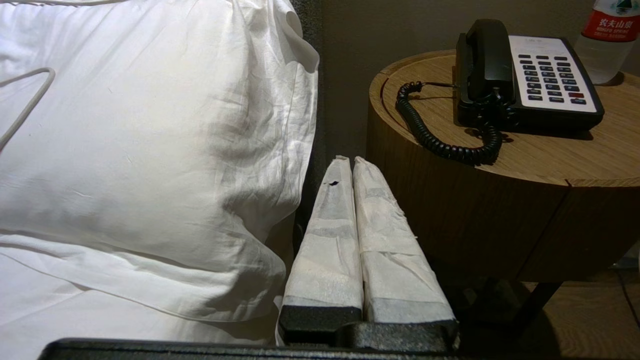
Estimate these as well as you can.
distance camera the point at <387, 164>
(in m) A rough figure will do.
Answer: about 0.43 m
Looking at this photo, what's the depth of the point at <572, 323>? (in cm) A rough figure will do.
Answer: about 79 cm
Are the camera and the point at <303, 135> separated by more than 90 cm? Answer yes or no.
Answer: no
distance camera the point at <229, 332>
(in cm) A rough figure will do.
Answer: about 29 cm
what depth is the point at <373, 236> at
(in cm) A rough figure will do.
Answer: about 9 cm
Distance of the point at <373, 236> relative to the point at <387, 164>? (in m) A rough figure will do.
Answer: about 0.35 m
